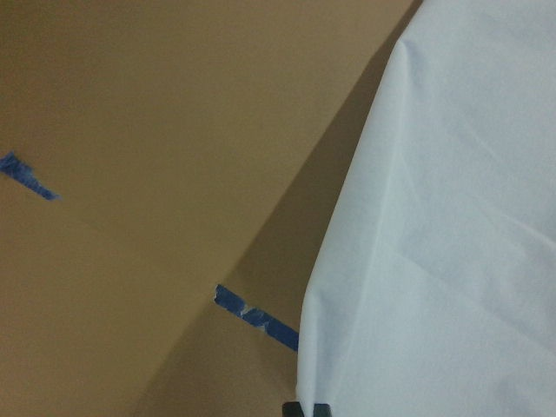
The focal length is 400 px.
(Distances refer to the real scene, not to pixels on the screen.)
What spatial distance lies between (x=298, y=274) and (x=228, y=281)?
1.63 inches

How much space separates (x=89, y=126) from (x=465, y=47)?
0.251m

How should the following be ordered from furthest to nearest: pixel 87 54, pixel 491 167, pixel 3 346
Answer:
pixel 491 167 → pixel 87 54 → pixel 3 346

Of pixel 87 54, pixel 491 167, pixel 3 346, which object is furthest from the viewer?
pixel 491 167

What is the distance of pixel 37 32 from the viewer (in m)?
0.237

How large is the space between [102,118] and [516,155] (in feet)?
0.879

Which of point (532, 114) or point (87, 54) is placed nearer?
point (87, 54)

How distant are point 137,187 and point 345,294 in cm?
13.3

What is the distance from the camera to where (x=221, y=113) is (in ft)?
0.812

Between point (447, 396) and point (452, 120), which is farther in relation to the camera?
point (452, 120)

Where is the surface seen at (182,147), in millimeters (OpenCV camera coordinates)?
(-58, -38, 242)

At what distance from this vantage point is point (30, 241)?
22.4cm

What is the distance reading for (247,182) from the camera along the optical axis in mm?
245

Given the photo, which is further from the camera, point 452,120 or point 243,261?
point 452,120

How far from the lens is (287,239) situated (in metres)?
0.244

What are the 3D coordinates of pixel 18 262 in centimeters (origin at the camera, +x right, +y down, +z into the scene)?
(-14.4, 2.9, 22.3)

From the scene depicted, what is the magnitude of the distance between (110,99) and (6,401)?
176mm

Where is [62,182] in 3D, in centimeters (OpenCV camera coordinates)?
(-12.3, -1.7, 23.1)

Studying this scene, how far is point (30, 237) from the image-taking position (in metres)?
0.225

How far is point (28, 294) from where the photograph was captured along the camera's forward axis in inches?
8.74

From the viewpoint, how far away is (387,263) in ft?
0.768

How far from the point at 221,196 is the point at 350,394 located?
131mm

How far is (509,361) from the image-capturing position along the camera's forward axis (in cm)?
24.4
